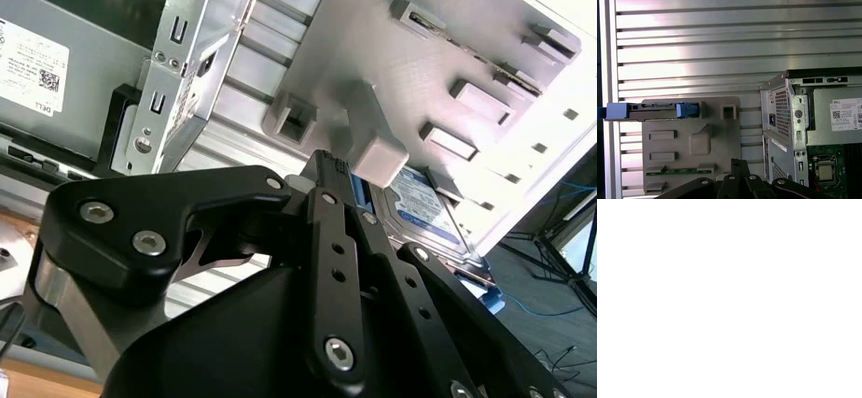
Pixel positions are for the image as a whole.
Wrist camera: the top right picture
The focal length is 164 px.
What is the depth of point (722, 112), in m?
0.33
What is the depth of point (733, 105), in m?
0.33
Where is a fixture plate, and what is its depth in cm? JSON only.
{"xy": [692, 145], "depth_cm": 22.6}
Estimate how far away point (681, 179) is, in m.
0.36
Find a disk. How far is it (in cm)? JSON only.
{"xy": [650, 111], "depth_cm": 21.7}
